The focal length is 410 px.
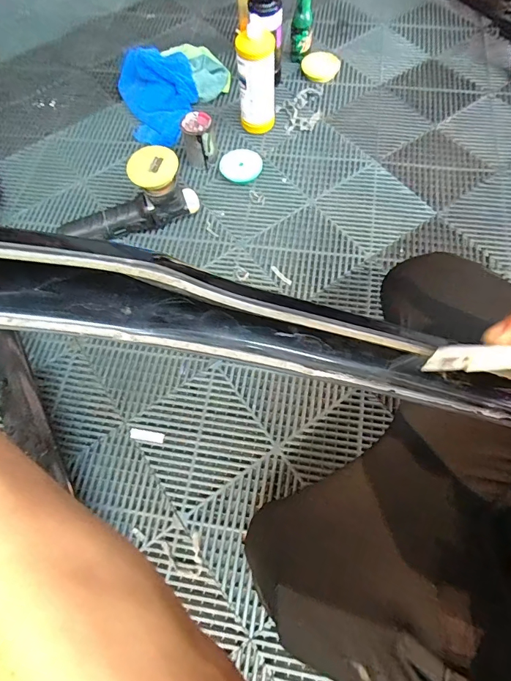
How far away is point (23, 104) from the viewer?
1.100 meters

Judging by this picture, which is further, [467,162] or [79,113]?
[79,113]

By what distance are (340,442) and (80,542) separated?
555 mm

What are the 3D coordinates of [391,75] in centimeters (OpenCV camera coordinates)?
(35.5, -69.4, 106.4)

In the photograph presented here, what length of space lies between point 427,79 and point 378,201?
0.413 meters

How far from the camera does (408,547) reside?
41.8cm

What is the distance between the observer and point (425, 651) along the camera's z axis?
1.180 feet

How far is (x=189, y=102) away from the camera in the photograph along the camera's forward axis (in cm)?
103.0

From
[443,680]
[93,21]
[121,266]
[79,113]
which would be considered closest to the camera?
[121,266]

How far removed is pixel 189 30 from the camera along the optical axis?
1.200m

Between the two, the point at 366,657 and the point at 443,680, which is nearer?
the point at 443,680

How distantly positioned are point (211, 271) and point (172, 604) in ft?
2.309

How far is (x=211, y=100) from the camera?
3.475 ft

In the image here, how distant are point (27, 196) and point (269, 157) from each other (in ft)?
1.913

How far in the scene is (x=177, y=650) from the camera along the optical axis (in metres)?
0.194

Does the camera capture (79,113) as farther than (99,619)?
Yes

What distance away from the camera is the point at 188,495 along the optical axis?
681 mm

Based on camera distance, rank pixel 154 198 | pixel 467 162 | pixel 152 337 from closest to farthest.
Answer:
pixel 152 337, pixel 154 198, pixel 467 162

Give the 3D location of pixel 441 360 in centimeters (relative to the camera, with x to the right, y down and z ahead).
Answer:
(10.5, 1.1, 22.9)

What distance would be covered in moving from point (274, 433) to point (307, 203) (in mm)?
526

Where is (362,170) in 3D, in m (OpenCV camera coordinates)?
(0.251, -0.399, 0.953)

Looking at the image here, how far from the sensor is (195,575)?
24.82 inches

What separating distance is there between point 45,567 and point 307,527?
0.359 m
